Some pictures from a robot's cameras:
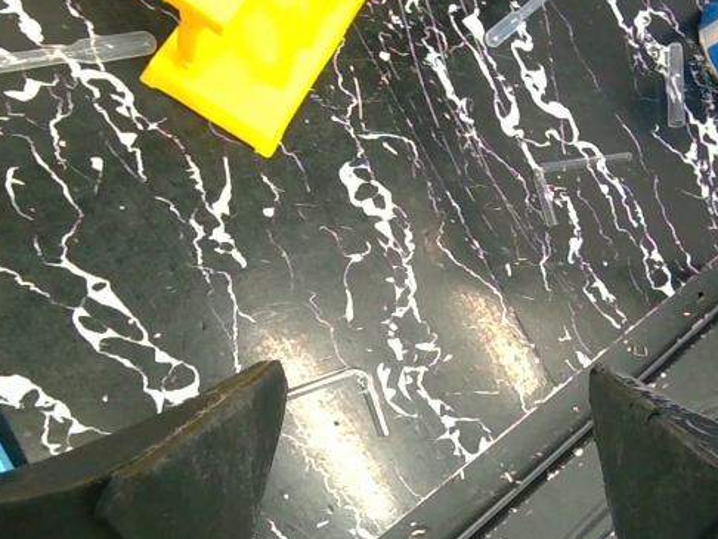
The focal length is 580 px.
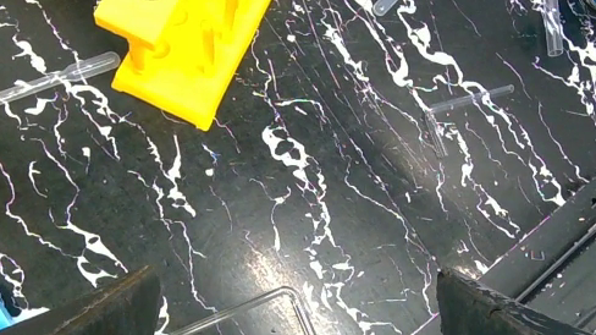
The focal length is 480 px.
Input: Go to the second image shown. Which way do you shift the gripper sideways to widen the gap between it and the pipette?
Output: right
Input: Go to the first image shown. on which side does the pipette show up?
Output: right
